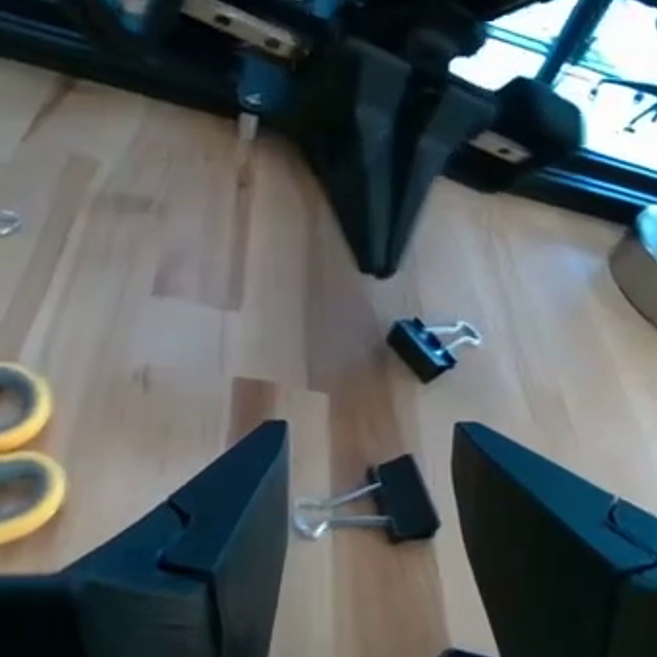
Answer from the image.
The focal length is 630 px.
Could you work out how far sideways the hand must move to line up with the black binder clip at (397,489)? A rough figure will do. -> Right 0.02 meters
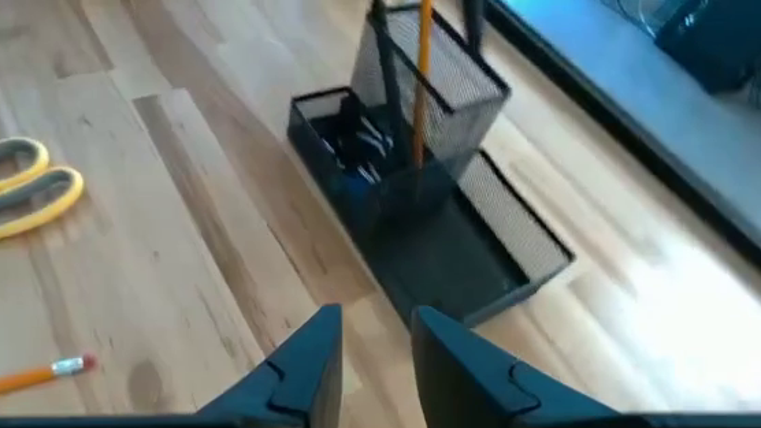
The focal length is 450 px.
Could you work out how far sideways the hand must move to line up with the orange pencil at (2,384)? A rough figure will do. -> Left 0.19 meters
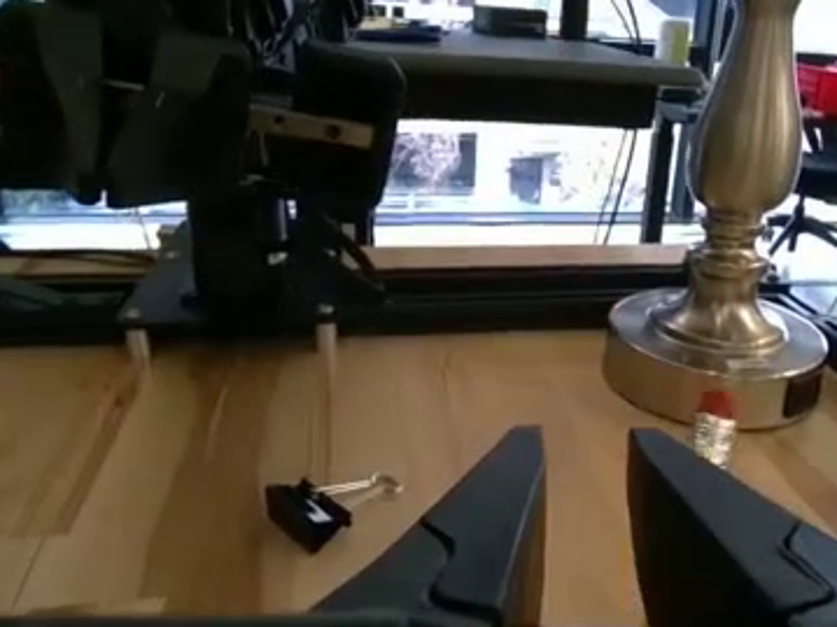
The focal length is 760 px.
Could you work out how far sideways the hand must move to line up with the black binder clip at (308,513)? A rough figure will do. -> Left 0.10 meters
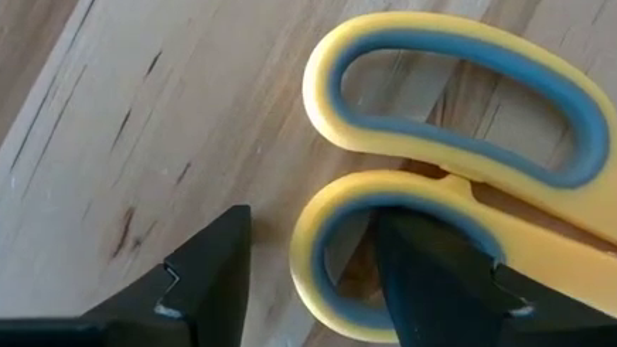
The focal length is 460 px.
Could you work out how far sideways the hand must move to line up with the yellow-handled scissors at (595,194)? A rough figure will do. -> Right 0.06 meters
